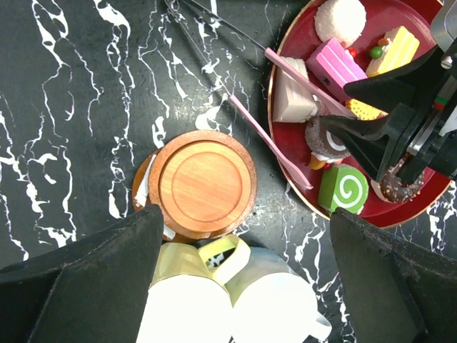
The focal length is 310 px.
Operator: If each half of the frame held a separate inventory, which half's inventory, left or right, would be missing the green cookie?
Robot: left
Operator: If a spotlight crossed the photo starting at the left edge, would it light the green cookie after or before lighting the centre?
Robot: after
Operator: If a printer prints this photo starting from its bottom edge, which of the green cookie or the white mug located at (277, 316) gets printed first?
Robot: the white mug
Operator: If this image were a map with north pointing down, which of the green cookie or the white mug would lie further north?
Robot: the white mug
